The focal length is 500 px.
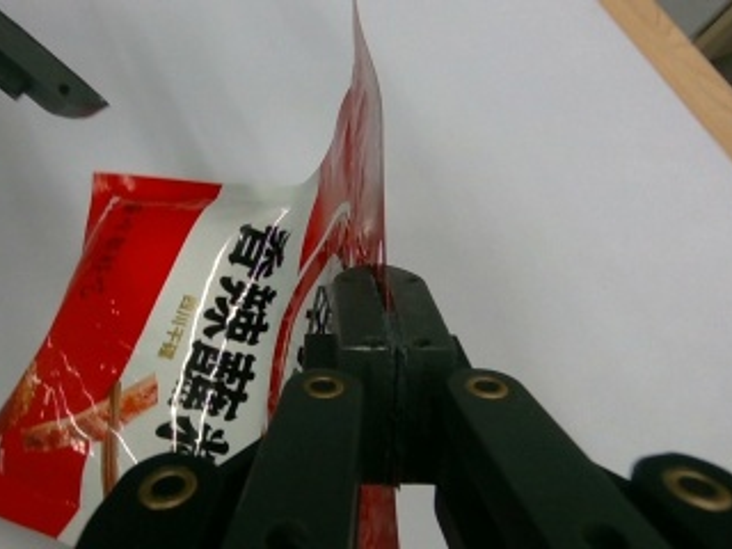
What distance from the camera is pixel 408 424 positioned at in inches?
3.29

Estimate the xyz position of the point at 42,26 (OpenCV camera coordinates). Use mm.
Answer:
(-183, -141, 267)

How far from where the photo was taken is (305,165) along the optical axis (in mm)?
270

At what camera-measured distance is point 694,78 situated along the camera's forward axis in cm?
40.3

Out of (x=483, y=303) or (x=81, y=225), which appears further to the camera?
(x=483, y=303)

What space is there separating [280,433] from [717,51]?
5.578ft

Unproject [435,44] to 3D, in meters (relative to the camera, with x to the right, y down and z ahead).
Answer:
(0.045, -0.151, 0.330)

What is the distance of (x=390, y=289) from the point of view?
116 millimetres

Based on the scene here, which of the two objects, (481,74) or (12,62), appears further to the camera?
(481,74)

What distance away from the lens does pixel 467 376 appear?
0.257 ft

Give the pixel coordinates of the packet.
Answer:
(191, 344)

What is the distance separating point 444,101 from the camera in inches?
12.28

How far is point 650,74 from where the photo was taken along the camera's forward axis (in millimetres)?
365

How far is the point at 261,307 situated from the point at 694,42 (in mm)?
1498

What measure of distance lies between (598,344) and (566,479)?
0.766 feet

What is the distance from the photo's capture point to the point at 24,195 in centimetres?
22.7

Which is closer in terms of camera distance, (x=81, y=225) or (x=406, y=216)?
(x=81, y=225)

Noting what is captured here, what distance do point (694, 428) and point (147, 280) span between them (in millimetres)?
275
